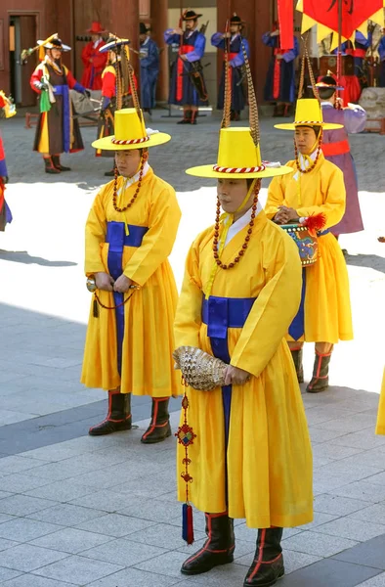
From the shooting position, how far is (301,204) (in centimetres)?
796

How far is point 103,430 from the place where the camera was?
7.12 m

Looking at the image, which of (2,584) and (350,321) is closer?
(2,584)

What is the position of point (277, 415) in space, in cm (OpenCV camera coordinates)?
(34, 49, 501)

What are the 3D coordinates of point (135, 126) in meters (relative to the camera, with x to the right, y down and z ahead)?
(-0.31, -0.91, 6.82)

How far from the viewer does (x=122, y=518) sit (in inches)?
226

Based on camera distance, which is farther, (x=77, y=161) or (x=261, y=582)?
(x=77, y=161)

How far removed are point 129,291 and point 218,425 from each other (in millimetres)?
1984

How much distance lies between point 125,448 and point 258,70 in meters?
17.8

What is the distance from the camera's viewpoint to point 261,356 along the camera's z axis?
4.96m

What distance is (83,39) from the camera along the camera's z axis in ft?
83.9

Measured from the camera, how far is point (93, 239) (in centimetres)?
698

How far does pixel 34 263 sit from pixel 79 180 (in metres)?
5.13

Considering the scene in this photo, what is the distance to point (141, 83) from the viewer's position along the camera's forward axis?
76.0ft

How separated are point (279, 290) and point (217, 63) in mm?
19545

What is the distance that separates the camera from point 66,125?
17516 millimetres

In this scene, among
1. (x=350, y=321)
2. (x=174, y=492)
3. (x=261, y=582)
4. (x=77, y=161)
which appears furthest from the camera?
(x=77, y=161)

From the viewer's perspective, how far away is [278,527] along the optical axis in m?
5.03

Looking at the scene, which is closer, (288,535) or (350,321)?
(288,535)

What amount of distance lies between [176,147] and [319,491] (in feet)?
44.5

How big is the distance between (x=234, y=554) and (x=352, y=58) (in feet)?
59.5

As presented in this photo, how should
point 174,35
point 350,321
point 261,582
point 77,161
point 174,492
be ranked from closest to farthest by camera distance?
point 261,582 → point 174,492 → point 350,321 → point 77,161 → point 174,35

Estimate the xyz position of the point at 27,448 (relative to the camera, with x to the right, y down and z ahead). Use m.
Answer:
(-0.91, 0.85, 6.87)
